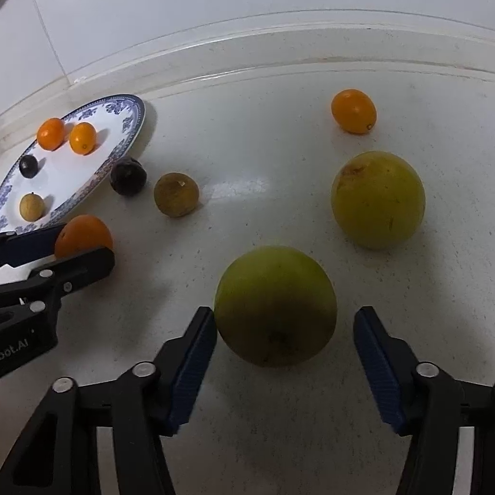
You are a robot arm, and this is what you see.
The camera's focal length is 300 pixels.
Using a heat-style depth colormap where near is light and far is dark, would the small orange fruit seen at <353, 110> or the green round fruit seen at <274, 300> be the darker patch? Answer the small orange fruit seen at <353, 110> or the green round fruit seen at <274, 300>.

The small orange fruit

With pixel rows counted downward from the top edge, which has the larger row number, the yellow fruit seen at <35, 213> or the green round fruit seen at <274, 300>?

The green round fruit

With focus locked on the green round fruit seen at <274, 300>, does the yellow fruit seen at <35, 213> sit behind the focus or in front of the focus?

Behind the focus

If a strip of tape covers one side edge of the picture far enough to hide the yellow fruit seen at <35, 213> but not the small orange fruit seen at <353, 110>, which edge is it on: left or right?

Left

If this photo were flipped left-to-right, would the small orange fruit seen at <353, 110> appear to the left or right of the yellow fruit seen at <35, 213>?

Left

